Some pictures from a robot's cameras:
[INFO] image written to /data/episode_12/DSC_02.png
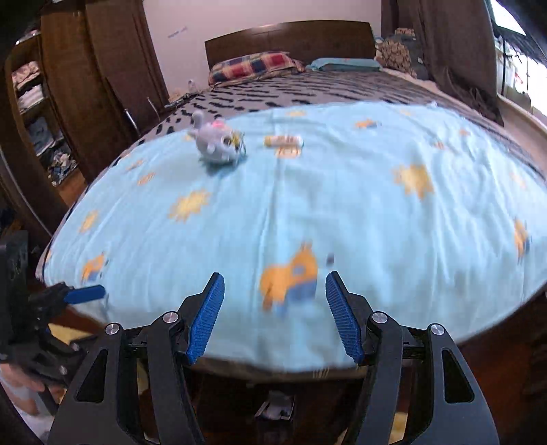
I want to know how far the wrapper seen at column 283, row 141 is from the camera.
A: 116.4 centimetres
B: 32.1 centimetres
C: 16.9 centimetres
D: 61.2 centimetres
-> B
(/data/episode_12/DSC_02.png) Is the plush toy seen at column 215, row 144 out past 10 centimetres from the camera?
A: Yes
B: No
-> A
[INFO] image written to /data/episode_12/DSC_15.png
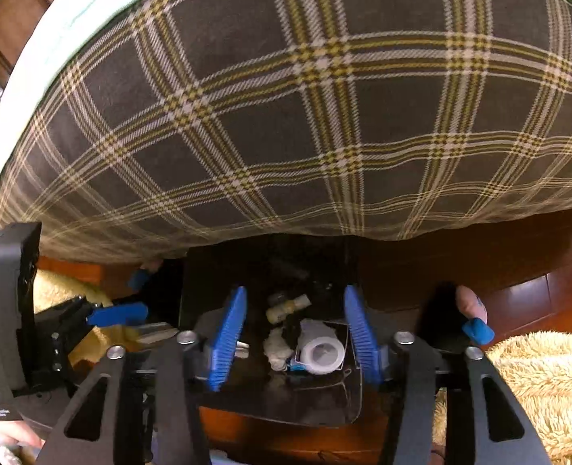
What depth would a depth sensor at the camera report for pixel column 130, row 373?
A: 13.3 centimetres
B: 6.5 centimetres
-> B
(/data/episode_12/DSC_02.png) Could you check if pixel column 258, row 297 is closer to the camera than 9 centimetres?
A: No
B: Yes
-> A
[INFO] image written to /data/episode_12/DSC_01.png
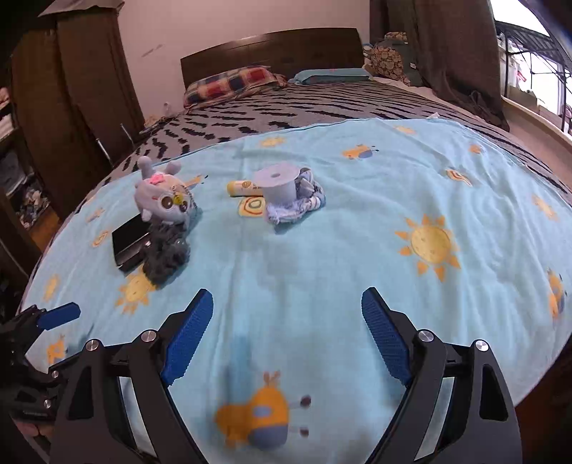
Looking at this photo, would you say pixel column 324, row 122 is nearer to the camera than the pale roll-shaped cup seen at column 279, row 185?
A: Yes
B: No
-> B
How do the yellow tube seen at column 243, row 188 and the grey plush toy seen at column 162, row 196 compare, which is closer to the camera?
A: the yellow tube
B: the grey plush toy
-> B
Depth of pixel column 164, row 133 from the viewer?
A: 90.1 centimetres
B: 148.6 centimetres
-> A
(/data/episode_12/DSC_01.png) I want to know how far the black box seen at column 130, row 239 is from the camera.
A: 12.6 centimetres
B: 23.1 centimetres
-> B
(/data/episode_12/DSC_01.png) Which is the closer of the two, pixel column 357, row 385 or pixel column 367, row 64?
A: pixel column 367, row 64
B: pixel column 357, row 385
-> B
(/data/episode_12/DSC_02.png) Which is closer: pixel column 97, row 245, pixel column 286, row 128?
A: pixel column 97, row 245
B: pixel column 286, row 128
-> A
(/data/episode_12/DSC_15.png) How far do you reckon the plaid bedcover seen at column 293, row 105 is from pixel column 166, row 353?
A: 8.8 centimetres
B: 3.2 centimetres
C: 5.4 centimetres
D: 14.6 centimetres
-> A
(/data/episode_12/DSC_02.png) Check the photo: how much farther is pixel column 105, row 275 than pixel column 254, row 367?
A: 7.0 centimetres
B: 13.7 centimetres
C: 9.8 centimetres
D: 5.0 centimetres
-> D
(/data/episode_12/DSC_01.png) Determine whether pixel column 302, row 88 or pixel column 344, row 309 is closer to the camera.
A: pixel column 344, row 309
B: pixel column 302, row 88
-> A
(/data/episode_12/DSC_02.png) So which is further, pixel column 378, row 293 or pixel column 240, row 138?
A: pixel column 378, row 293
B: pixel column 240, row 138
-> B
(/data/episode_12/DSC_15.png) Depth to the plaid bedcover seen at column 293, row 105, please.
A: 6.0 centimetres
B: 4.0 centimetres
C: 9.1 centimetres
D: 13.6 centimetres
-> A
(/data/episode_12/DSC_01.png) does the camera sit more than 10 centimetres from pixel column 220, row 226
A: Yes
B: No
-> A
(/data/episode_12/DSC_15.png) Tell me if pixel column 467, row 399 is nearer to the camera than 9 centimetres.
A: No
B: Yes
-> B
